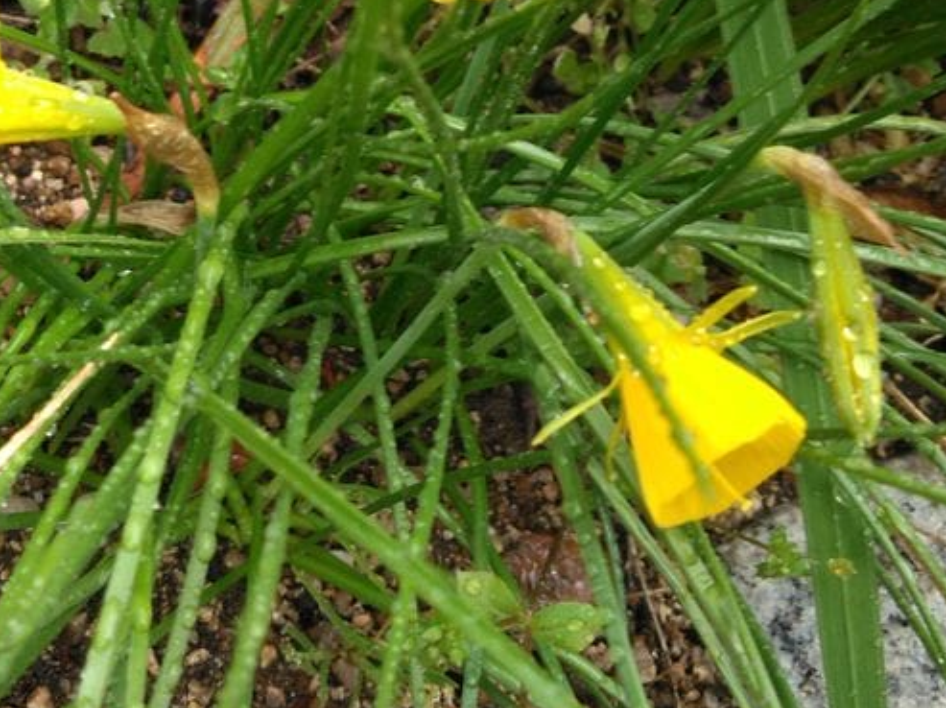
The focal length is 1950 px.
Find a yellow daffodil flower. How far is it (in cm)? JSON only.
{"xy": [680, 386], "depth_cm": 19.7}
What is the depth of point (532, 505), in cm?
32.8
